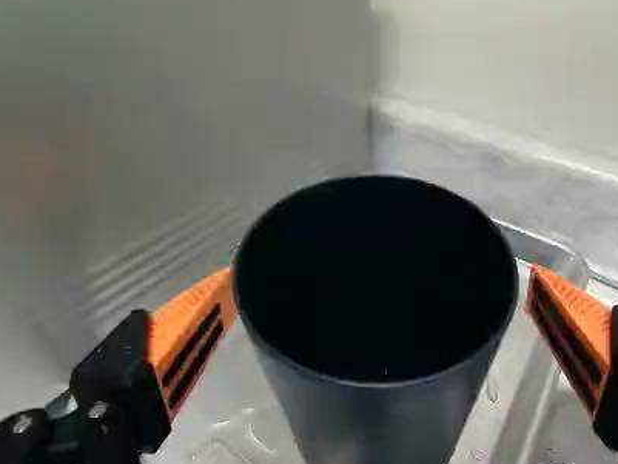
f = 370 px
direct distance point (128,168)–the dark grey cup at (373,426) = 185 millimeters
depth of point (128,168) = 219 millimeters
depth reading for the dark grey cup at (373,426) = 103 millimeters
